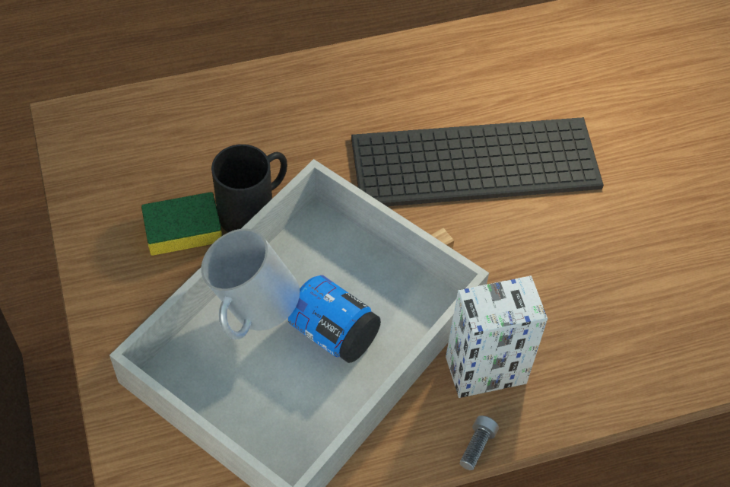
So how far away from us is the box located at (x=495, y=335) in this picture? Round it.
Answer: Approx. 1.4 m
0.7 m: is the keyboard located at (x=476, y=162) farther than that from the camera? Reply YES or NO.
Answer: YES
What's the distance between the jar located at (x=334, y=319) and point (x=112, y=98)? Round it.
Answer: Approx. 0.6 m
Please tell me the depth of the mug located at (x=243, y=174) as seen from the camera. Round it.
Answer: Approx. 1.6 m
